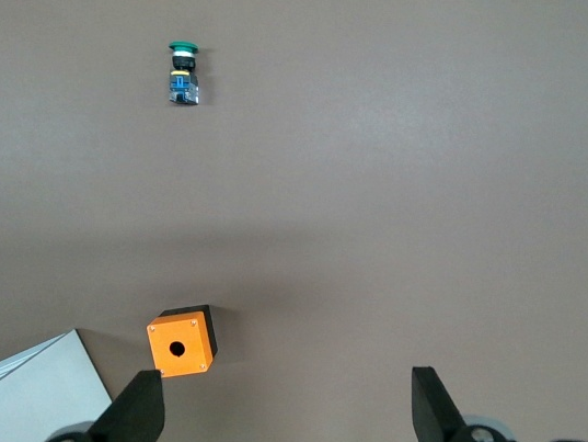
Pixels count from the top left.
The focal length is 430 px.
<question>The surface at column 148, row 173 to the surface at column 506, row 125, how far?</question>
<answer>approx 52.5 cm</answer>
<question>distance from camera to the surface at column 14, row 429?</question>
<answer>Looks like 49.3 cm.</answer>
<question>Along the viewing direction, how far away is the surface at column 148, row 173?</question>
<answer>63.6 cm from the camera.</answer>
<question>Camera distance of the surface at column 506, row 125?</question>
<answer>The camera is 58.9 cm from the surface at column 506, row 125.</answer>
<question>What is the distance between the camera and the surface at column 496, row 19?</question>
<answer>That's 57.2 cm.</answer>
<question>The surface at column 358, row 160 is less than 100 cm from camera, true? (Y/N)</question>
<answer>Y</answer>
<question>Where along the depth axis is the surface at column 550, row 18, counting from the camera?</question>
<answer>The surface at column 550, row 18 sits about 56.6 cm away.</answer>
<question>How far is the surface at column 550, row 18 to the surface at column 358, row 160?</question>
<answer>~33.0 cm</answer>
